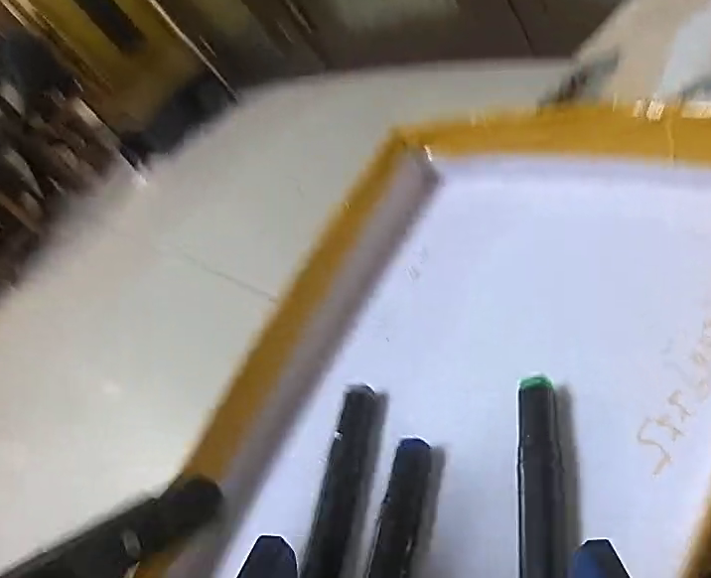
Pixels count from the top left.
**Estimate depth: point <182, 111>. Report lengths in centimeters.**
roughly 256.0 centimeters

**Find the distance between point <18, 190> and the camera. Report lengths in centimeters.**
roughly 302.7 centimeters

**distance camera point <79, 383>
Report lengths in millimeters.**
roughly 1647 millimeters

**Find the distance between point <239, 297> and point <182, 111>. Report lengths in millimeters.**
roughly 1547 millimeters

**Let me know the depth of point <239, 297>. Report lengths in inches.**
roughly 53.0 inches

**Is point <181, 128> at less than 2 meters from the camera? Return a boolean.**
false

